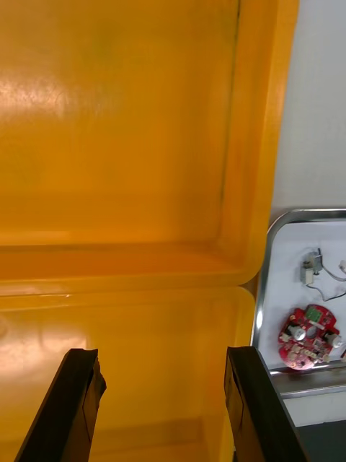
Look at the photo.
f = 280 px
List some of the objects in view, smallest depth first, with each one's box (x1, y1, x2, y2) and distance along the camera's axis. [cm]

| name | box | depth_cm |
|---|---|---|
| yellow plastic bin | [0, 0, 298, 462] | 27.6 |
| small motor with wires | [300, 248, 346, 302] | 34.1 |
| small motor with wires | [278, 305, 342, 370] | 37.1 |
| metal tray | [252, 209, 346, 398] | 38.5 |

